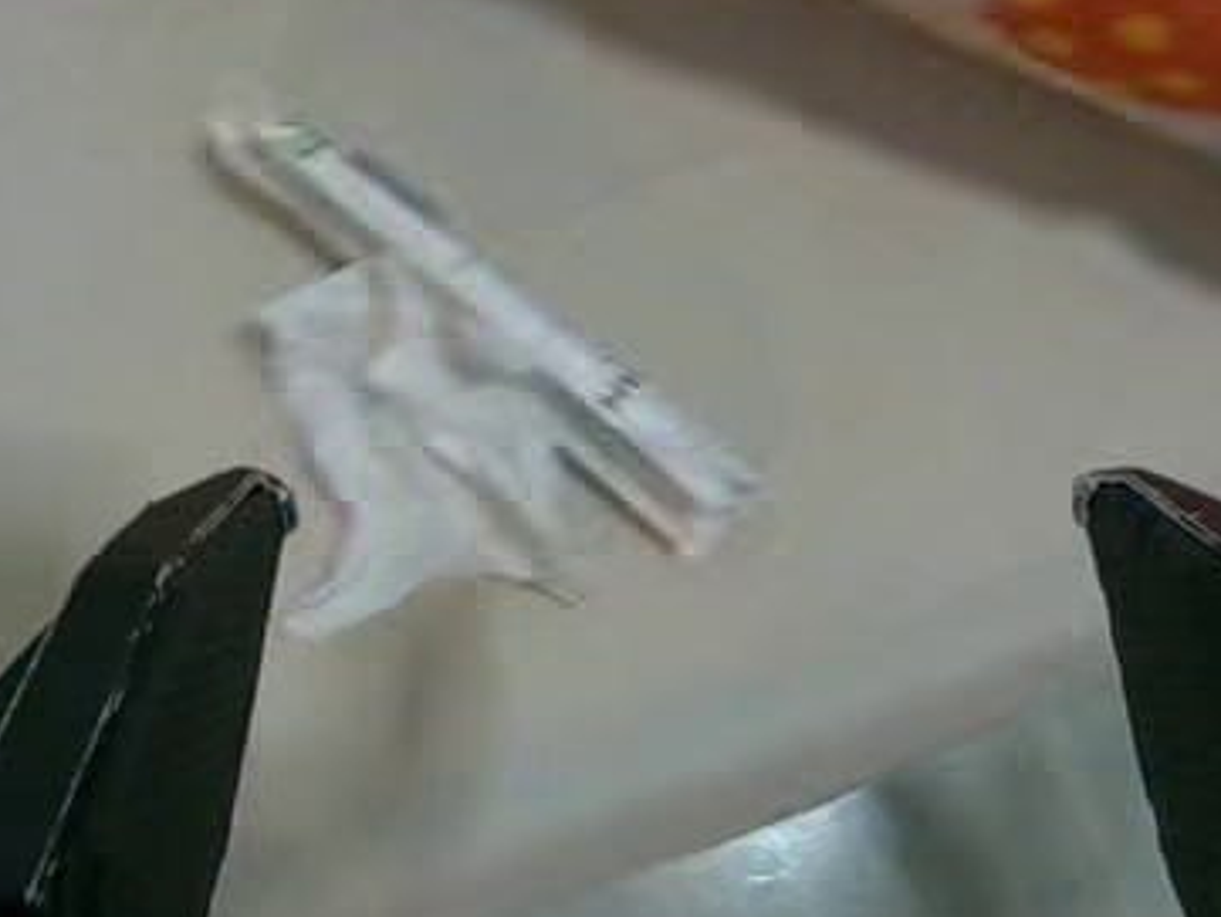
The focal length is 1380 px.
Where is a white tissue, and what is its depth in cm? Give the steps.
Position in the image: (431, 434)
Edge pixels: (403, 269), (431, 579)
Size in pixels = √((431 − 403)² + (579 − 269)²) = 311 px
Physical size ≈ 7.2 cm
Distance = focal length × physical size / size in pixels = 1380 × 7.2 / 311 = 31.9 cm
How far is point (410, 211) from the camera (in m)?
0.331
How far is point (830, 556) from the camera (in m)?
0.322
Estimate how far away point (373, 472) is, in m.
0.317
